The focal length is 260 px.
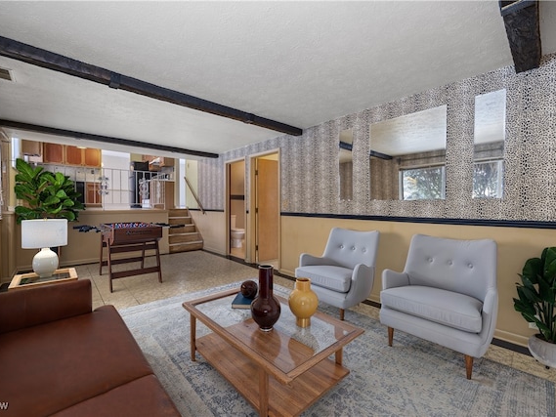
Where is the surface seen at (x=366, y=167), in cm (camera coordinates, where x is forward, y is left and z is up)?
(335, -112, 52)

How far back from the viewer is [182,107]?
318cm

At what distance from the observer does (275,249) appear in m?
5.58

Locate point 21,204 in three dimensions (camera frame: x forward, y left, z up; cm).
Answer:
(490, 508, 8)

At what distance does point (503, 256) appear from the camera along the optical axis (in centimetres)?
238

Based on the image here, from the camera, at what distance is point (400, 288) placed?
7.47 feet

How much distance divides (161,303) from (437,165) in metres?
3.42

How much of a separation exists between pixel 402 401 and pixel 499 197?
1.93m

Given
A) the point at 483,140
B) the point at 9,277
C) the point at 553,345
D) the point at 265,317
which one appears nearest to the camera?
the point at 265,317

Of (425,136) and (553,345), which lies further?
(425,136)

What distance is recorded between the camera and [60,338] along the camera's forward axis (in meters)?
1.37

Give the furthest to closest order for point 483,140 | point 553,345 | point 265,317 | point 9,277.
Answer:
point 9,277 > point 483,140 > point 553,345 > point 265,317

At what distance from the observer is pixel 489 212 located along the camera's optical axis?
2.46m

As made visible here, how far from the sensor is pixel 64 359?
1.19 meters

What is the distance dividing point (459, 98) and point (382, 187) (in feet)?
3.70

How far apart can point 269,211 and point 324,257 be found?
2.49m

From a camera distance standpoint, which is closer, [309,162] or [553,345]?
[553,345]

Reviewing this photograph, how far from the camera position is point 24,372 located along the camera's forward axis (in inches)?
42.6

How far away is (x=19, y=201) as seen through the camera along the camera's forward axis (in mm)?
4897

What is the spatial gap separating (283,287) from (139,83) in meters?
3.03

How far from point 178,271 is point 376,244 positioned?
3289 millimetres

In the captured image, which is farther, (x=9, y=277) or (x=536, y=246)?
(x=9, y=277)

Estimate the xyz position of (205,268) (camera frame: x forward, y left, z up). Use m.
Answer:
(4.74, 1.35, -1.10)
